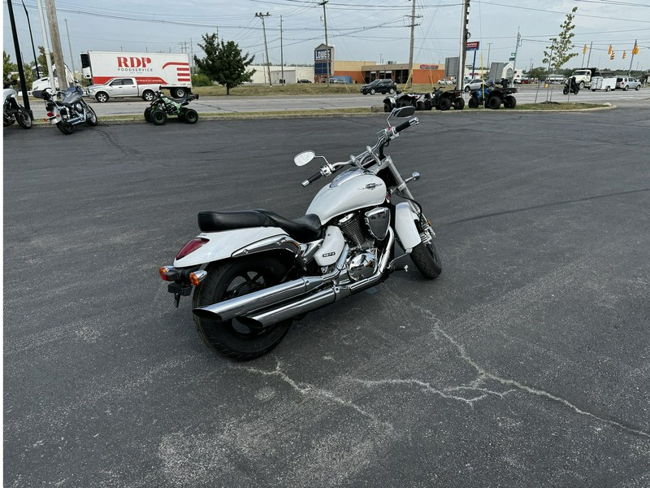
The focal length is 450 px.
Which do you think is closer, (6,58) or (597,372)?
(597,372)

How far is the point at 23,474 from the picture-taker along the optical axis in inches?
89.4

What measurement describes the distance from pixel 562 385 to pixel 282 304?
194cm

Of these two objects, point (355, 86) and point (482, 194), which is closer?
point (482, 194)

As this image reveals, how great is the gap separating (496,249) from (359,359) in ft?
9.41

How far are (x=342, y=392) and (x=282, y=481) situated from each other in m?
0.76

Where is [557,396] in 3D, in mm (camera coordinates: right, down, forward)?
(1480, 968, 2835)

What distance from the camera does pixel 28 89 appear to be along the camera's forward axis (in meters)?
41.2

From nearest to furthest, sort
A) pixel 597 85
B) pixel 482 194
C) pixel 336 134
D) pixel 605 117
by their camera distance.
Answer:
pixel 482 194, pixel 336 134, pixel 605 117, pixel 597 85

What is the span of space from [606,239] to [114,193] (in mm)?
7382

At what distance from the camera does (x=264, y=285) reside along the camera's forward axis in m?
3.27

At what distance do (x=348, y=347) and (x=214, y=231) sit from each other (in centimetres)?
132

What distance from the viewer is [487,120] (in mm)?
18717

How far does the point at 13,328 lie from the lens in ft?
11.8

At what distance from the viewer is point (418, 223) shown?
13.9 feet

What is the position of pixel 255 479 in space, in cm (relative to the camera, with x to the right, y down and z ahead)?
(-35, 118, 225)

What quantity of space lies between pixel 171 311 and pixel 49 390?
3.72 ft

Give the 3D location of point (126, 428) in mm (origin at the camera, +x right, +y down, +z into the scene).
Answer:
(-1141, 1057, 2579)

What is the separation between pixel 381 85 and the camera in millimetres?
45272

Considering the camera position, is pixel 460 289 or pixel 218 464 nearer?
pixel 218 464

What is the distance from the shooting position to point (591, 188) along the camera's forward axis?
8.01 m

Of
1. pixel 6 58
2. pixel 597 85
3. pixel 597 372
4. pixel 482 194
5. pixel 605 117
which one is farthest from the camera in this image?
pixel 597 85

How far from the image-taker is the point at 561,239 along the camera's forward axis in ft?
18.4
